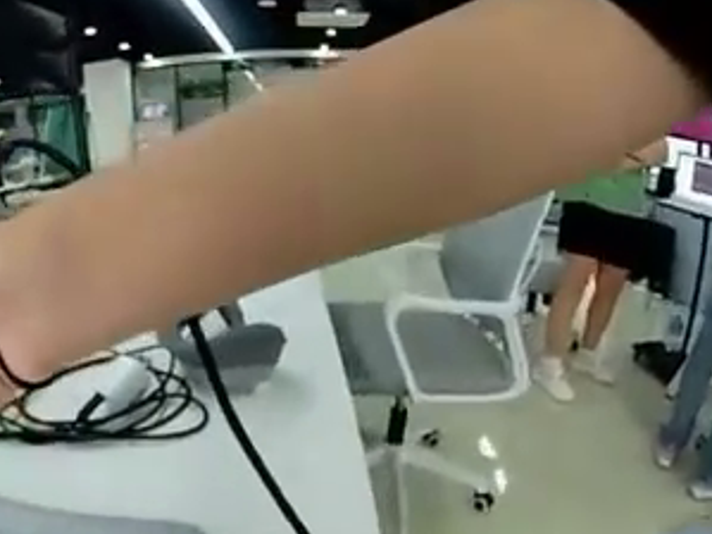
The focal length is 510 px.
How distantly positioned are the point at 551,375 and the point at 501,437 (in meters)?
0.560

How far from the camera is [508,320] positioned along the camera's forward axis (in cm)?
113.5

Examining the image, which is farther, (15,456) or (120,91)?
(120,91)

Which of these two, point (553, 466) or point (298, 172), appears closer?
point (298, 172)

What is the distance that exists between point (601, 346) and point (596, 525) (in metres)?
1.480

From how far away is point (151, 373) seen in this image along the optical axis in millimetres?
513

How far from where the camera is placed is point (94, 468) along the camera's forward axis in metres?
0.357

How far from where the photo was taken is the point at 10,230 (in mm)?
126

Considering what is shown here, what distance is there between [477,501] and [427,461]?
0.699ft

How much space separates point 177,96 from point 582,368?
5.252m

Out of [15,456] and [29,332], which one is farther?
[15,456]

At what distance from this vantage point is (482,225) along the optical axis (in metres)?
1.372

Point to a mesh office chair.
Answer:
(458, 344)

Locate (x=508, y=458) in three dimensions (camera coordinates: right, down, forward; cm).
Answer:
(58.8, 66.4, 170.4)

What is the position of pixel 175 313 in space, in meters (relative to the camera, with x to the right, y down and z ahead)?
(-0.052, 0.013, 0.139)

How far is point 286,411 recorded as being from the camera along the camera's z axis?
478 mm

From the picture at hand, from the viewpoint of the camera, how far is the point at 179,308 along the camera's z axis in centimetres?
13.7

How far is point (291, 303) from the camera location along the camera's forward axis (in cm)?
77.6
